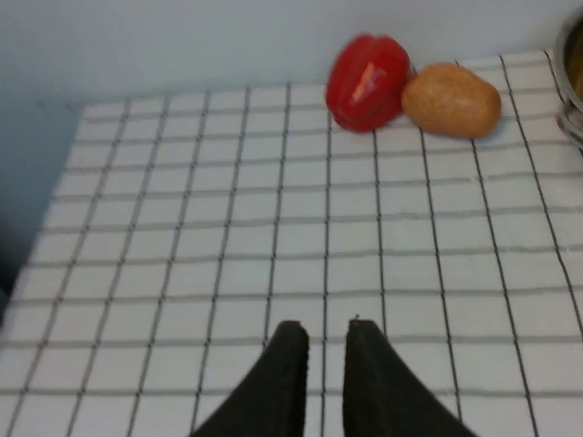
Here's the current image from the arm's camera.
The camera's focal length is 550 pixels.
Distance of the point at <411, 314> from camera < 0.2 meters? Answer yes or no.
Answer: No
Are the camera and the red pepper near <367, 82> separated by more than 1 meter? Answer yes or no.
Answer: No
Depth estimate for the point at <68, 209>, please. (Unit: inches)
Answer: I'd estimate 22.0 inches.
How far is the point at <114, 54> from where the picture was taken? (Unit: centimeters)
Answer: Close to 62.0 centimeters.
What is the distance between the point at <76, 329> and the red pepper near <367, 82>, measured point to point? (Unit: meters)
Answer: Approximately 0.337 meters.
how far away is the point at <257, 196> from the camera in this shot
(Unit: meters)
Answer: About 0.526 meters from the camera.
